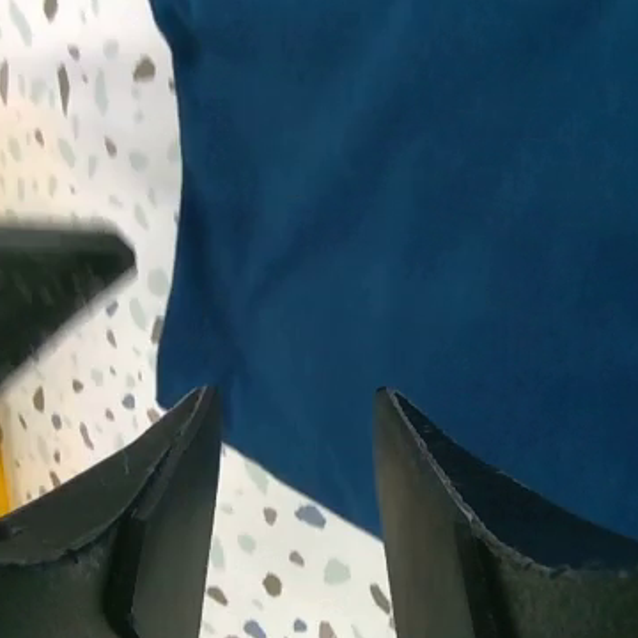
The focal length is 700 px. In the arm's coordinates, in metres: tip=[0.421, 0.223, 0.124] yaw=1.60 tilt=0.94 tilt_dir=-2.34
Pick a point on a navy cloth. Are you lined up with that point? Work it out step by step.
Navy cloth: at (518, 174)
Spot straight below the gripper: (485, 329)
Gap right in the picture ≈ 0.006 m
Gap up in the picture ≈ 0.046 m
Picture right, in the arm's axes = (cos(yaw), sin(yaw)) = (cos(1.60), sin(1.60)) = (-0.029, 1.000)
Picture up, in the arm's axes = (-sin(yaw), cos(yaw)) = (-1.000, -0.029)
Move = gap right × picture right + gap up × picture up = 0.006 × (-0.029, 1.000) + 0.046 × (-1.000, -0.029) = (-0.046, 0.005) m
New position = tip + move = (0.421, 0.223) + (-0.046, 0.005) = (0.375, 0.228) m
Length of the move = √((-0.046)² + 0.005²) = 0.046 m
Lined up (within 0.02 m)? 0.046 ≥ 0.02, so no
